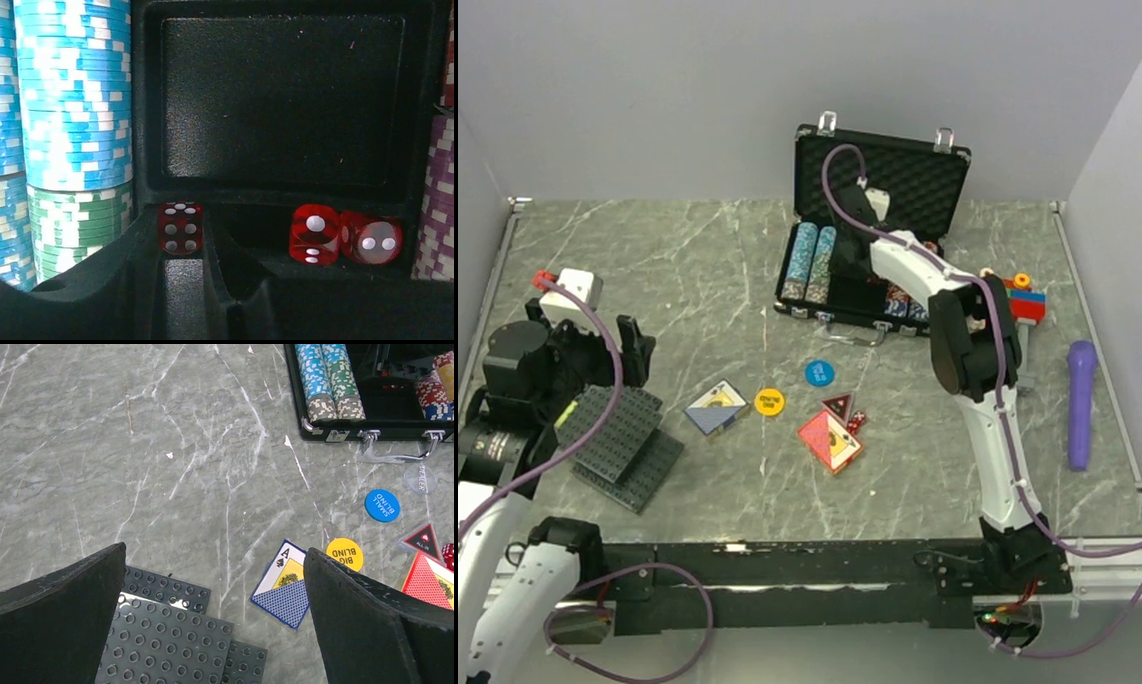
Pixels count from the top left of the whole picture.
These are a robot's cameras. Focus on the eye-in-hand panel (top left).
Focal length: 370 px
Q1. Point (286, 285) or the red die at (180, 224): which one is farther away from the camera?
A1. the red die at (180, 224)

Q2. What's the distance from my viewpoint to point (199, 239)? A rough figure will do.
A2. approx. 140 millimetres

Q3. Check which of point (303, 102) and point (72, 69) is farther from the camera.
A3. point (303, 102)

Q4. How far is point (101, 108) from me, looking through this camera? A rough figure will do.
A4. approx. 122 millimetres

